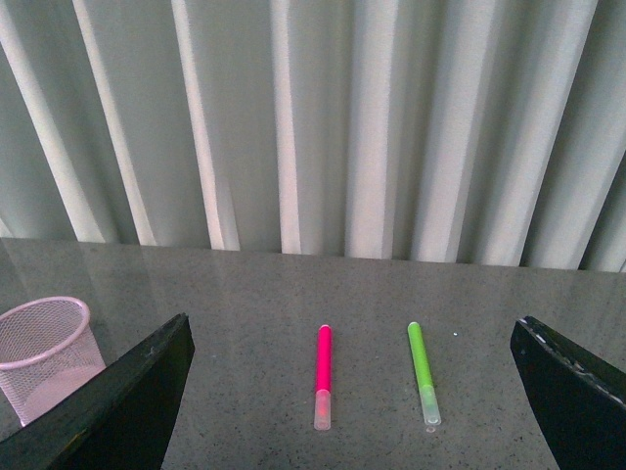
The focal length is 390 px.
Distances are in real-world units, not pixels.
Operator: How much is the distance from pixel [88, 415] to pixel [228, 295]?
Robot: Roughly 50.5 centimetres in a straight line.
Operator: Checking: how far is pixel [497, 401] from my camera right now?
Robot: That's 39.6 centimetres.
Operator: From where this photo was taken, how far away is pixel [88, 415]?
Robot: Maybe 6.5 centimetres.
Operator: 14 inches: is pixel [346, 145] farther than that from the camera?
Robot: yes
